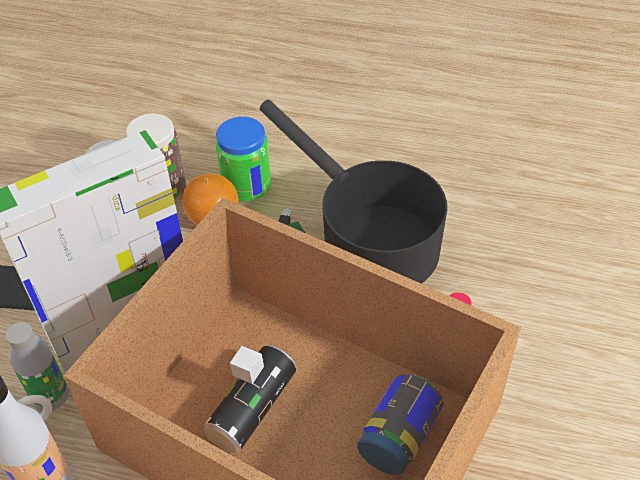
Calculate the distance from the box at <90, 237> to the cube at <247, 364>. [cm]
about 23.6 cm
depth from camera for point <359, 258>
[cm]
about 103.2 cm
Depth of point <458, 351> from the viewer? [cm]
about 103.6 cm
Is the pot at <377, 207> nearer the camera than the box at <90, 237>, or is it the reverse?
the box
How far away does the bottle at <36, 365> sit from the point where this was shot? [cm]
about 102.9 cm
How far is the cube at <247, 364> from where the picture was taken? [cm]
about 104.2 cm
